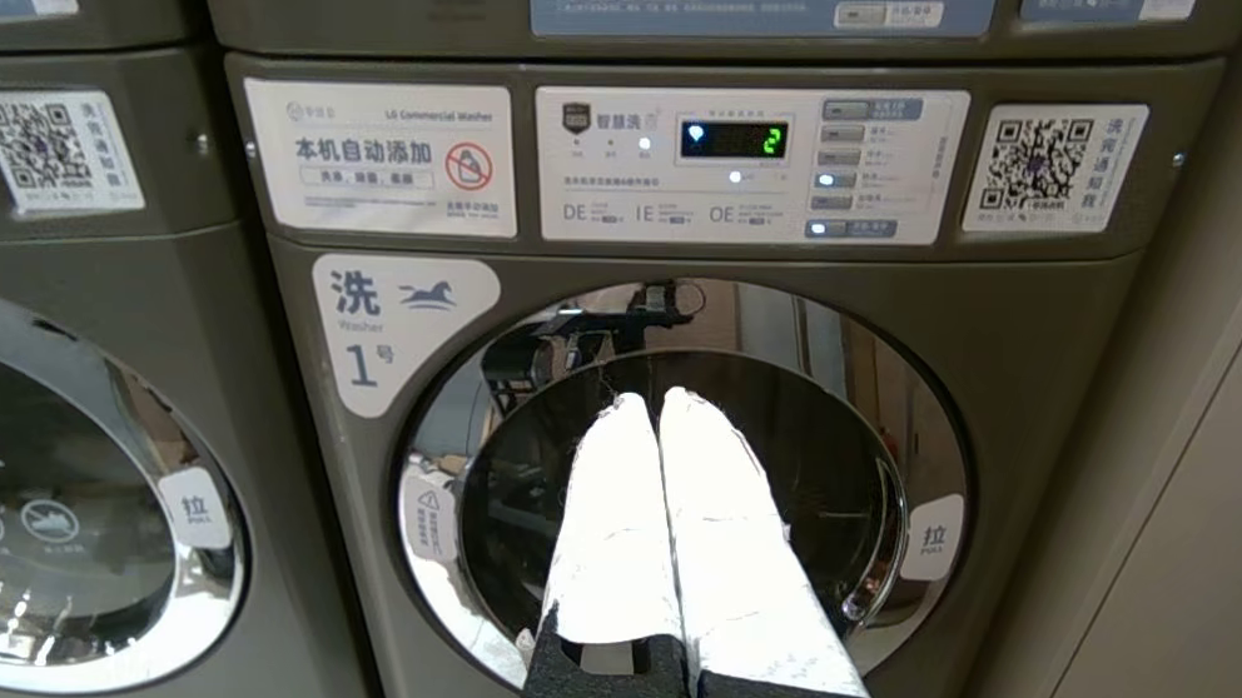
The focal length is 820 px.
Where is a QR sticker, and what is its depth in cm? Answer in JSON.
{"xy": [54, 135], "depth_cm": 59.5}
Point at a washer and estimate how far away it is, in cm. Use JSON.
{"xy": [70, 611], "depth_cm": 91.2}
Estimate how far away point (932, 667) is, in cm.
88.1
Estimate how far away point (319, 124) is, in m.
0.57
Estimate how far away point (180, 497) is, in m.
0.80
